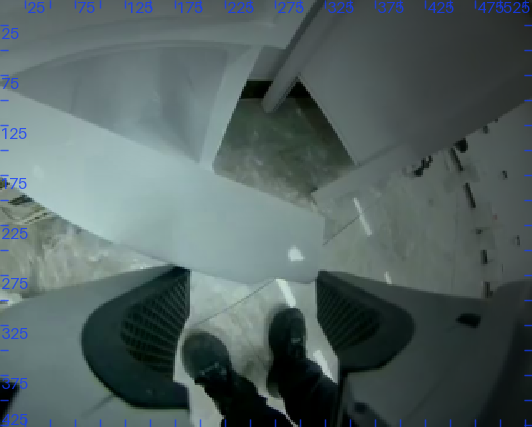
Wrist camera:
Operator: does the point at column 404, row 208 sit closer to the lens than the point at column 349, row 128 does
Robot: No.
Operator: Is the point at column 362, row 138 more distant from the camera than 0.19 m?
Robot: Yes.
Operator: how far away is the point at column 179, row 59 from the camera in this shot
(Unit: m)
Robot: Approx. 0.228 m.
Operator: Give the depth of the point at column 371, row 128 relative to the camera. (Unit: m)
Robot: Approx. 0.389 m.
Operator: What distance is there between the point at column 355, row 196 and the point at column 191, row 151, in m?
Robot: Approx. 0.675 m.
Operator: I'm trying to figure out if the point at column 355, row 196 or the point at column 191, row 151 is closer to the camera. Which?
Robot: The point at column 191, row 151.
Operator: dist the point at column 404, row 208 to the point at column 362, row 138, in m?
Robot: Approx. 0.776 m.
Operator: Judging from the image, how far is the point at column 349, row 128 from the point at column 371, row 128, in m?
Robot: Approx. 0.067 m.
